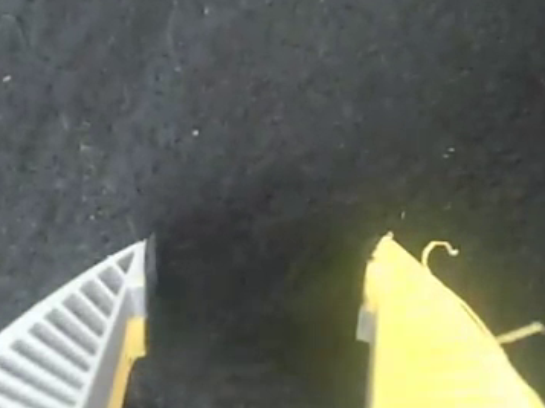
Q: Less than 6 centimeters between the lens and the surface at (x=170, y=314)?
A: no
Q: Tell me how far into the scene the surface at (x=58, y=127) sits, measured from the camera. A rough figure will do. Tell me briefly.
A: The surface at (x=58, y=127) sits about 12 centimeters away.
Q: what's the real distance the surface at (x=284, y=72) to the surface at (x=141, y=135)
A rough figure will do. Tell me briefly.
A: It's about 3 centimeters.
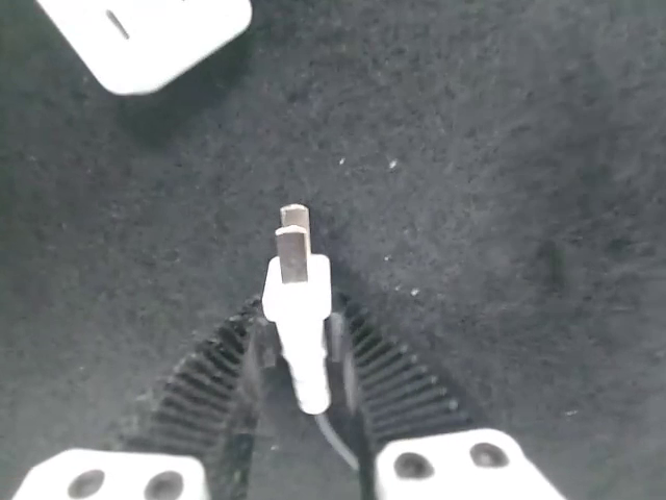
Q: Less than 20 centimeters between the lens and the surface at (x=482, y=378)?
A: yes
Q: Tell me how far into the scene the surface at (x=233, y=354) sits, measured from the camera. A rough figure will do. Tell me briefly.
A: The surface at (x=233, y=354) sits about 10 centimeters away.
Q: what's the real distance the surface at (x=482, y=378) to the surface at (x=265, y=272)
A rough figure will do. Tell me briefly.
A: It's about 7 centimeters.
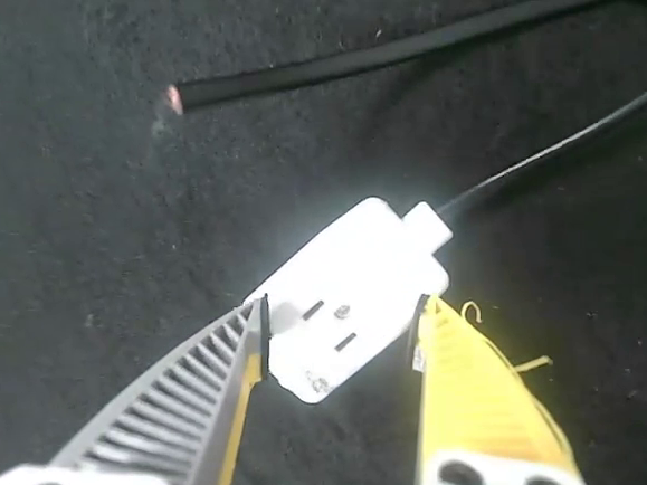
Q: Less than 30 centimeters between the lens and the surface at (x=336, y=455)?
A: yes
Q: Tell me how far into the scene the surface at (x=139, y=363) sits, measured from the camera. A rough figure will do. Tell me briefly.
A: The surface at (x=139, y=363) sits about 16 centimeters away.
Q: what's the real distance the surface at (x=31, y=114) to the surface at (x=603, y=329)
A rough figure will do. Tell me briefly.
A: It's about 17 centimeters.
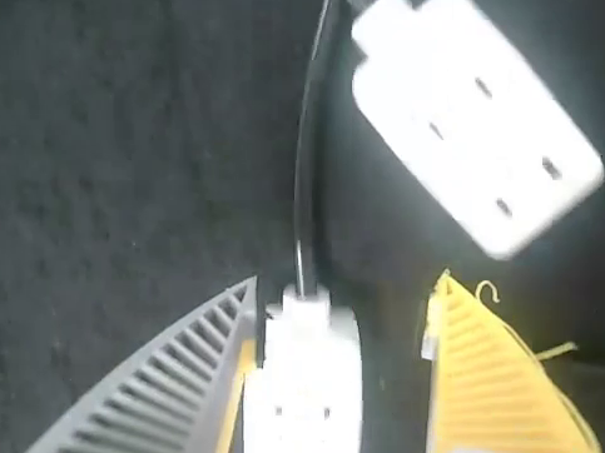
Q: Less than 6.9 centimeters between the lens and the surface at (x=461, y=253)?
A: no
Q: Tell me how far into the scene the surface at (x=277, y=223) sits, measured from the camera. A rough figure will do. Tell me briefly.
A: The surface at (x=277, y=223) sits about 14 centimeters away.
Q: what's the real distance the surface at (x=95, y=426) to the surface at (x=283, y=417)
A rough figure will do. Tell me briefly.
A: It's about 5 centimeters.
